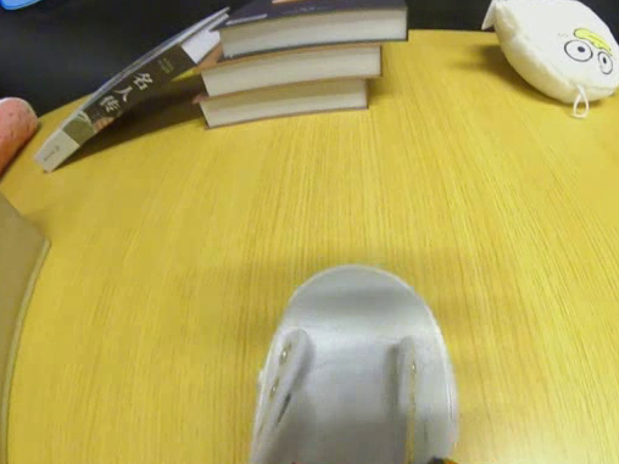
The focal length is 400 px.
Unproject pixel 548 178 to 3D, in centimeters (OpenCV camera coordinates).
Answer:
(18.4, -5.8, 27.6)

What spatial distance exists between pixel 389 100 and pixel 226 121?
0.542ft

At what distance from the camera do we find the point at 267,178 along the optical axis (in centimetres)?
32.5

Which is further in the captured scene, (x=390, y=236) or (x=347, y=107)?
(x=347, y=107)

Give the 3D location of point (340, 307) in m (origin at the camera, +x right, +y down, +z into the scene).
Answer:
(0.014, 0.039, 0.179)

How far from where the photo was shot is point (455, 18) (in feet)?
2.070

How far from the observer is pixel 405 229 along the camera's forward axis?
0.854 ft

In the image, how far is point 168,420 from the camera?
19.8 cm

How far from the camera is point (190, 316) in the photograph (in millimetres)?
246

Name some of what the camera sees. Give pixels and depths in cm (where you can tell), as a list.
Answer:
- white slipper [347, 406]
- stacked books [297, 52]: 32.9 cm
- wooden table [589, 261]: 21.5 cm

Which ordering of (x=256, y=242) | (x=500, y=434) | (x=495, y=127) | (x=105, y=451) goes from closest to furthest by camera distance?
1. (x=500, y=434)
2. (x=105, y=451)
3. (x=256, y=242)
4. (x=495, y=127)

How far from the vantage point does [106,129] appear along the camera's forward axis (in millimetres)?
485

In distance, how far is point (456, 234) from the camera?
25.0cm

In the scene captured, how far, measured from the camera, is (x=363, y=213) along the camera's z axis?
0.278 meters

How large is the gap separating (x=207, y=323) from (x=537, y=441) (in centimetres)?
20.5

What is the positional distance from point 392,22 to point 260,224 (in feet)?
0.738

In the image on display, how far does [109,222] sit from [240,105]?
175mm

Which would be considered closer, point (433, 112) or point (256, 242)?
point (256, 242)
